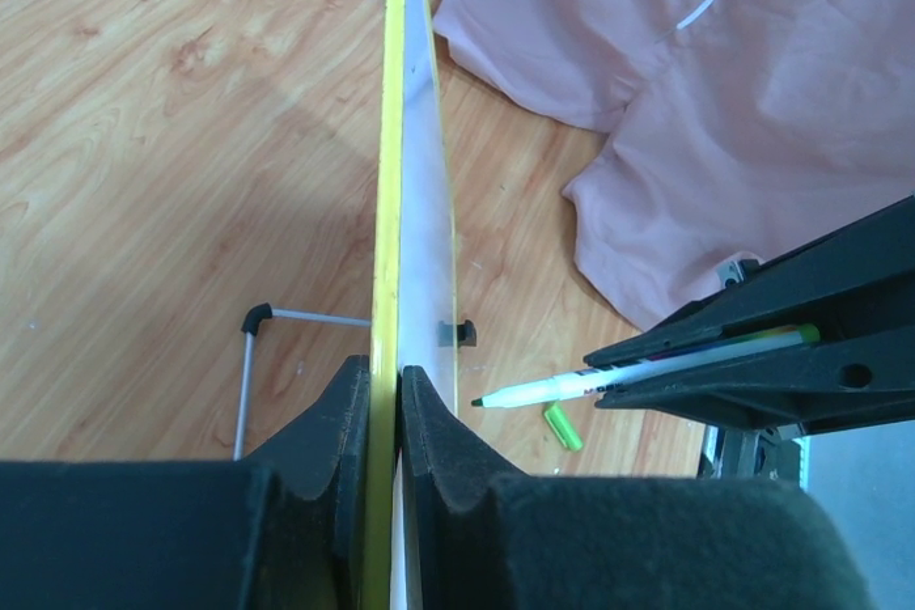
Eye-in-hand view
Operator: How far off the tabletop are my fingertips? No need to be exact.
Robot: Approx. 23 centimetres
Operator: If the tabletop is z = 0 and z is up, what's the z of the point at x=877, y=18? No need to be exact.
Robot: Approx. 24 centimetres
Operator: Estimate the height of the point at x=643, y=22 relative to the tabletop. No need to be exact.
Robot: Approx. 11 centimetres
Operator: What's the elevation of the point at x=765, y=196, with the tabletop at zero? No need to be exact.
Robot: Approx. 10 centimetres
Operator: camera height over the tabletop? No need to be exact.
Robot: Approx. 37 centimetres
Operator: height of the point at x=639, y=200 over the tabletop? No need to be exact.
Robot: Approx. 3 centimetres
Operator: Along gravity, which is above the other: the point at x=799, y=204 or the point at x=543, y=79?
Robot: The point at x=799, y=204
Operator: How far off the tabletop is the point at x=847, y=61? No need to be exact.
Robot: Approx. 21 centimetres
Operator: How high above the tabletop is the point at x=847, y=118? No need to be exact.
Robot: Approx. 19 centimetres
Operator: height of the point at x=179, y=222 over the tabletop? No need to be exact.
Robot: Approx. 0 centimetres
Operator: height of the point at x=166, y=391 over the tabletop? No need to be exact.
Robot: Approx. 0 centimetres
